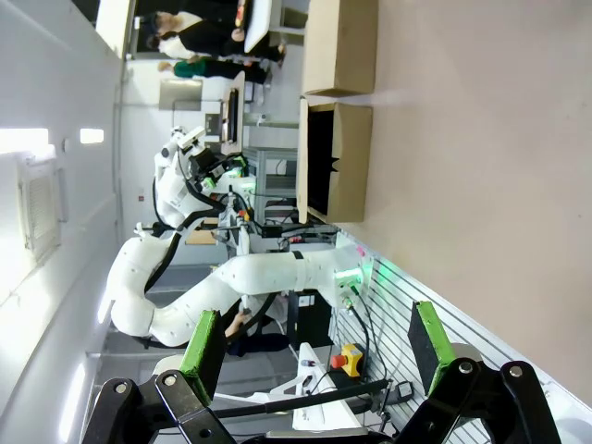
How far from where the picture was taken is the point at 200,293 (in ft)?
2.798

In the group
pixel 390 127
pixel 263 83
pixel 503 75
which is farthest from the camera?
pixel 263 83

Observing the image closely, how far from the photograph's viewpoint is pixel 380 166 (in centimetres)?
63.3

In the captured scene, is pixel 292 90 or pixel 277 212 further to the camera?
pixel 292 90

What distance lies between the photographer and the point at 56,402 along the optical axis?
2200 mm

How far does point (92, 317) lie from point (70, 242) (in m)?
1.078

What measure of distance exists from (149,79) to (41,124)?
297.6 centimetres

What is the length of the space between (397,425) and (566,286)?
68.5cm

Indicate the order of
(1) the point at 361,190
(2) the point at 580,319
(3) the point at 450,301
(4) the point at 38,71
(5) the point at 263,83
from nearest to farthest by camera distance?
(2) the point at 580,319
(3) the point at 450,301
(1) the point at 361,190
(4) the point at 38,71
(5) the point at 263,83

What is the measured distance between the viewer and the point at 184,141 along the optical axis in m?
0.833

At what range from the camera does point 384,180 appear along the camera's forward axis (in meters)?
0.623

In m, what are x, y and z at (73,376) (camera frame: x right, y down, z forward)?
(-2.271, 1.500, 2.684)

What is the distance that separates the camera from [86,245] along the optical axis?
11.329 ft

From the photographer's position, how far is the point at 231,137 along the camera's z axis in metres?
2.357

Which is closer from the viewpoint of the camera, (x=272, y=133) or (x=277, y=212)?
(x=277, y=212)

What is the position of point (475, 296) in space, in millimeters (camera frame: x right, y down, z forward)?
(247, 91, 412)

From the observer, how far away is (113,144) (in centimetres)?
460.2

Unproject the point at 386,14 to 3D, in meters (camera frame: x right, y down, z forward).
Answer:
(0.178, -0.425, 0.555)

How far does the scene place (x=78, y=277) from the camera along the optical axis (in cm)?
318.9

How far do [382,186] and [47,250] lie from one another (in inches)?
114.12

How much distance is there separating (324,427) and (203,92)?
540.9cm

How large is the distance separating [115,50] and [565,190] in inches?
228.13

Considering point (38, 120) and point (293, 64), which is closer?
point (38, 120)
